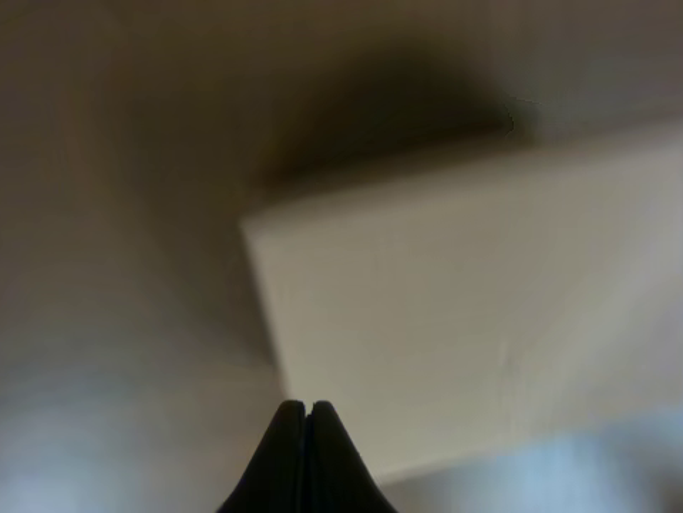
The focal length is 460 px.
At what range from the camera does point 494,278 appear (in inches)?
8.00

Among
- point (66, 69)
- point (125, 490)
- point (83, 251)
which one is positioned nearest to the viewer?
point (66, 69)

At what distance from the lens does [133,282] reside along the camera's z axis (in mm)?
278

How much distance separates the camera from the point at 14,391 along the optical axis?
11.08 inches

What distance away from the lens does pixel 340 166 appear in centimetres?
28.3

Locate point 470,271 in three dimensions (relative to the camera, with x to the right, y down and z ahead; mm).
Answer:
(55, 6, 201)

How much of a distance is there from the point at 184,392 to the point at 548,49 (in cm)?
31.7

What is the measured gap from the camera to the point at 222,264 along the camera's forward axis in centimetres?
28.5

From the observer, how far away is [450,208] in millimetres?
193

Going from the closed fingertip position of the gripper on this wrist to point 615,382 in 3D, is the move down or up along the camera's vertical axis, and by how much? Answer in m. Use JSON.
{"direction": "down", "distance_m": 0.027}

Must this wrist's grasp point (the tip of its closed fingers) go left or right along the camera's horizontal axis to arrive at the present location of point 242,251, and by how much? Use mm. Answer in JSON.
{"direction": "left", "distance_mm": 56}

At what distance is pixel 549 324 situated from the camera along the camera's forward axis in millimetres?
213

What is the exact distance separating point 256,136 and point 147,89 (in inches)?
2.59

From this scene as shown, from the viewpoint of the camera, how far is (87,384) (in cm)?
28.8

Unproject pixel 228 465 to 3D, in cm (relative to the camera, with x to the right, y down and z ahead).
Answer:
(-8.0, 14.7, 32.0)

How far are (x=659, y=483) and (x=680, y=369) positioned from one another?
0.228 m

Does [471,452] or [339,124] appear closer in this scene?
[471,452]

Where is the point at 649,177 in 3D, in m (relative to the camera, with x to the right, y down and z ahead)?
(0.132, -0.034, 0.205)

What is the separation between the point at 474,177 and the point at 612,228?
6.9cm

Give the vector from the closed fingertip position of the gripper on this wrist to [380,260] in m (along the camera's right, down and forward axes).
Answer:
(0.022, -0.033, 0.098)

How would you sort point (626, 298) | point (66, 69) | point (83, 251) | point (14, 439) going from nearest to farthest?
point (626, 298), point (66, 69), point (83, 251), point (14, 439)

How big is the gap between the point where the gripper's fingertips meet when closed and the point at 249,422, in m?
0.241

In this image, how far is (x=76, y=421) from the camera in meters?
0.293

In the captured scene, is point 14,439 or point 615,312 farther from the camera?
point 14,439

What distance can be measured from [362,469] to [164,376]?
0.265 meters

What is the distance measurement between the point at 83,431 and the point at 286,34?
282 mm
